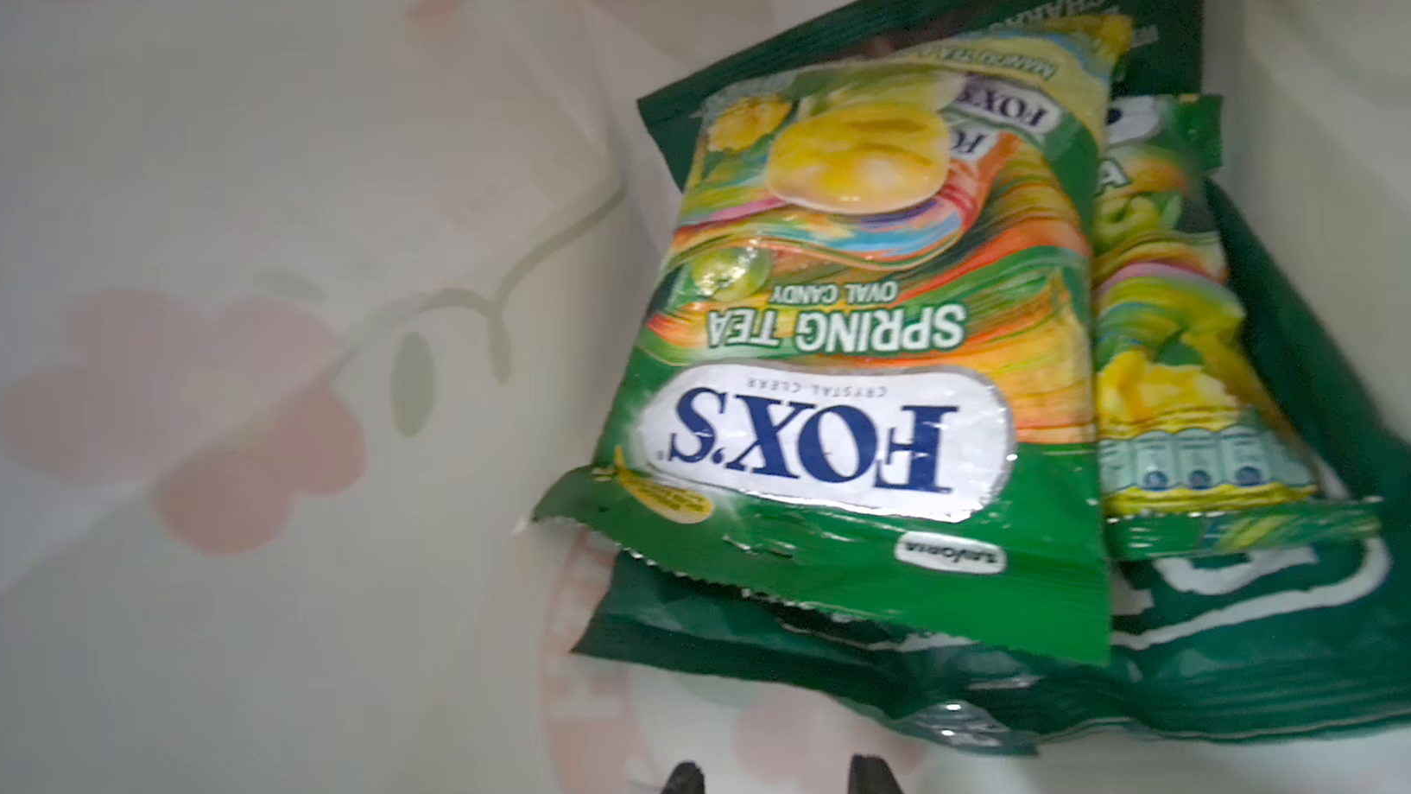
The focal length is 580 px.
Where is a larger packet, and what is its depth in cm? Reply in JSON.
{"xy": [843, 455], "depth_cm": 14.8}
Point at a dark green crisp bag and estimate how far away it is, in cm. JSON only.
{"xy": [1344, 635], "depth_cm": 11.5}
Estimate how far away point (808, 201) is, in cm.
16.9
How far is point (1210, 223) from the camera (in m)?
0.155
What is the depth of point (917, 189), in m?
0.157
